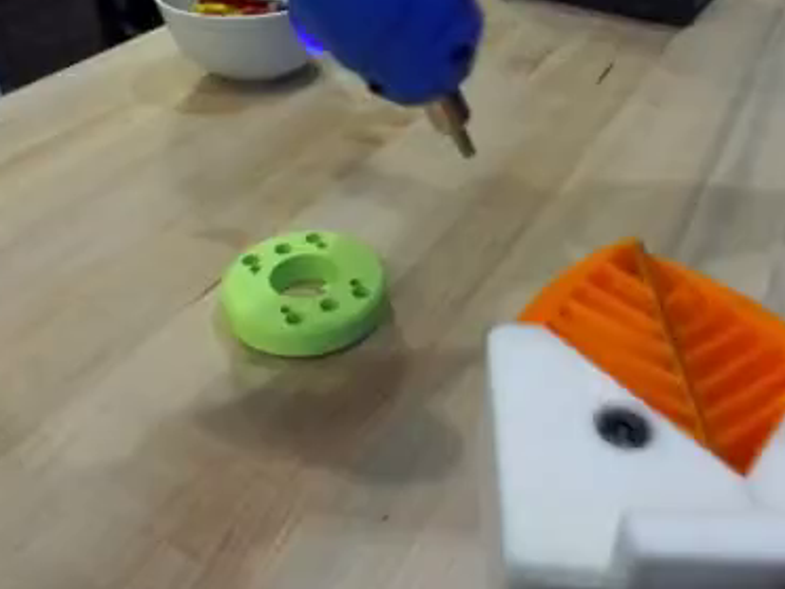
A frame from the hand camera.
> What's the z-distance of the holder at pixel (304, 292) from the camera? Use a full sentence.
From the viewpoint of this photo, the holder at pixel (304, 292) is 433 mm away.
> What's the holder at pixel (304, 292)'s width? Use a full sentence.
The physical width of the holder at pixel (304, 292) comes out to 87 mm.
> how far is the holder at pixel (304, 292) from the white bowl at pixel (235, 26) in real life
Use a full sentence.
From the white bowl at pixel (235, 26) to the holder at pixel (304, 292) it is 260 mm.
